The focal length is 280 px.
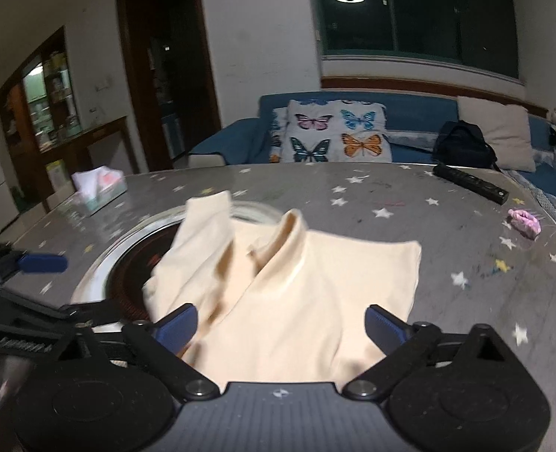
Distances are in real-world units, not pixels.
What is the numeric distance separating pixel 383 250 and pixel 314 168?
1.000ft

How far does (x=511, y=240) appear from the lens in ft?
0.940

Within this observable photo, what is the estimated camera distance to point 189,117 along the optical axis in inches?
105.36

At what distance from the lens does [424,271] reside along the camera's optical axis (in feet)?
0.886

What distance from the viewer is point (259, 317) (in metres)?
0.216

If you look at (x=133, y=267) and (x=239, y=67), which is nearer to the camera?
(x=133, y=267)

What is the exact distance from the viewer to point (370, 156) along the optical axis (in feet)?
4.442

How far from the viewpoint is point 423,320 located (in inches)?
8.55

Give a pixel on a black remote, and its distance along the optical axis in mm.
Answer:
(470, 183), 415 mm

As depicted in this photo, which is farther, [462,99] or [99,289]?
[462,99]

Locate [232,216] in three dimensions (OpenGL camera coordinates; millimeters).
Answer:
(-71, 16, -426)

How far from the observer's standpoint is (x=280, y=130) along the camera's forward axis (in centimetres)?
168.1

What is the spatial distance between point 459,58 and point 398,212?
2669 millimetres

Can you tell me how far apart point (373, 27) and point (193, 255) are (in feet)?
8.665

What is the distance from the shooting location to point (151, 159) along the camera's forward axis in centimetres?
240.3

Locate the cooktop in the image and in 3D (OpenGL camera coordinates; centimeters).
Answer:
[132, 276], at (-19.4, -6.5, -32.8)

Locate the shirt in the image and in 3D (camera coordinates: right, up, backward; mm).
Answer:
(288, 287), at (9, -54, -239)

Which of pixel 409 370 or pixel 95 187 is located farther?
pixel 95 187

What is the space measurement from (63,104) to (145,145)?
155.2 cm

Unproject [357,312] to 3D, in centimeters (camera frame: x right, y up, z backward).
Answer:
(6.9, -7.4, -22.6)
